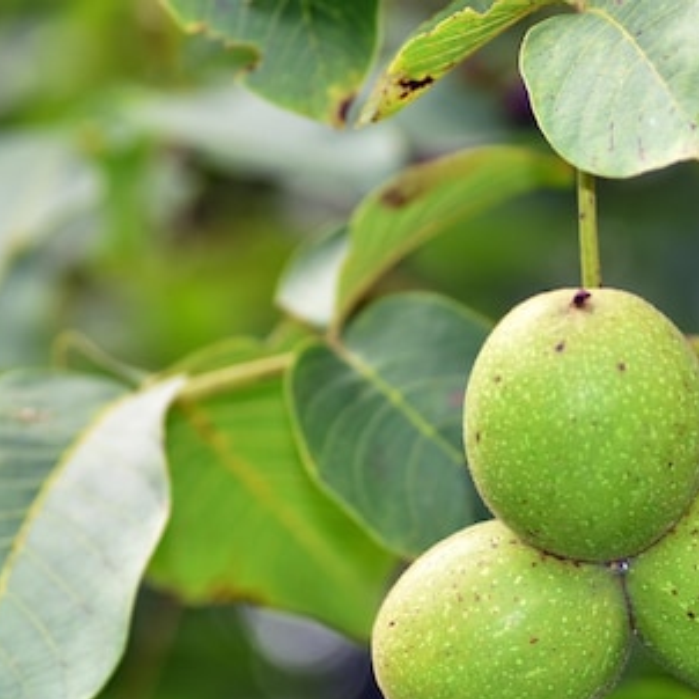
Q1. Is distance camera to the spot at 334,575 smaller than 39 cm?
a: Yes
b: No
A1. b: No

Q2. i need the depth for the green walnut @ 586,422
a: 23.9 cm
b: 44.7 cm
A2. b: 44.7 cm

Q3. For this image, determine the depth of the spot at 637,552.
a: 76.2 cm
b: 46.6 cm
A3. b: 46.6 cm

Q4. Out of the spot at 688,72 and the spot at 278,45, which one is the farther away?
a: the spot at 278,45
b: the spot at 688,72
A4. a: the spot at 278,45

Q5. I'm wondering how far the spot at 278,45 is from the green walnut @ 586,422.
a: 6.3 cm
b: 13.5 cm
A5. b: 13.5 cm

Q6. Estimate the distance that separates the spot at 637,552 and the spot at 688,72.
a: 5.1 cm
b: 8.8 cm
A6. b: 8.8 cm

